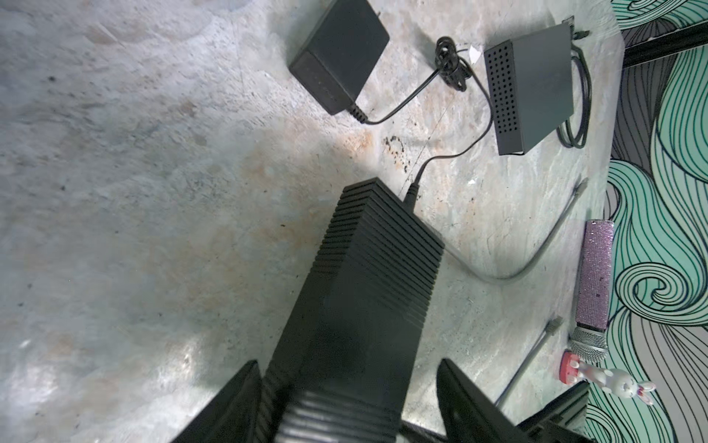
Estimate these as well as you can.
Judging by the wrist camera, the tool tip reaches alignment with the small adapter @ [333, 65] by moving up.
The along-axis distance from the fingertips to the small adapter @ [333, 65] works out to 3 in.
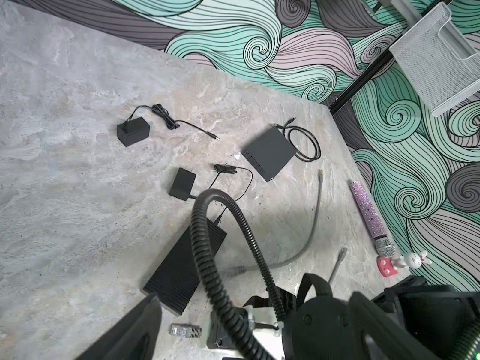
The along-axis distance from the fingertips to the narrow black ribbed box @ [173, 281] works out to 6 in.
